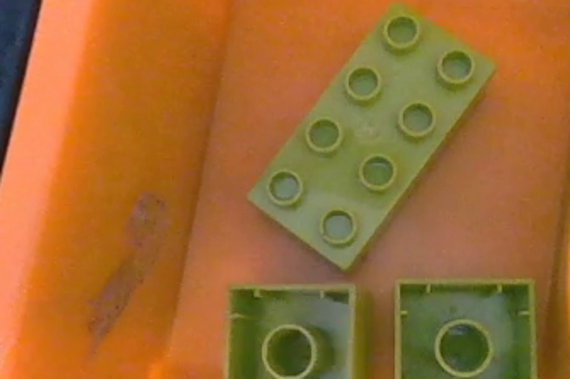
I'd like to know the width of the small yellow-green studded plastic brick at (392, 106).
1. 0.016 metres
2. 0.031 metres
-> 2
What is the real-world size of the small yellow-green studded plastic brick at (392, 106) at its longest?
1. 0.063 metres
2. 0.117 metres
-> 1
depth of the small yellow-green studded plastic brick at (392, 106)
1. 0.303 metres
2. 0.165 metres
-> 2
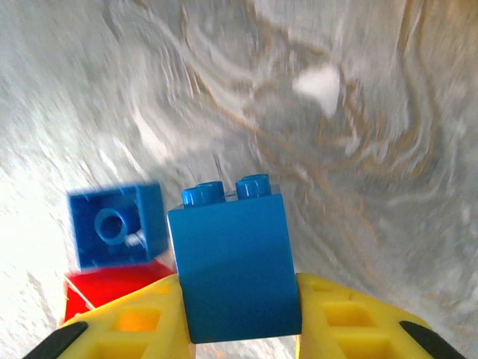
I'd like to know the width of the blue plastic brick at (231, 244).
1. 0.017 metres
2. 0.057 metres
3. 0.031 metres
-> 3
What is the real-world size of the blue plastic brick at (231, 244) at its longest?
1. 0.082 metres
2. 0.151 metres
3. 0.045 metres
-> 3
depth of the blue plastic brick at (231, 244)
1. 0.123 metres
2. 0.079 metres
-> 2
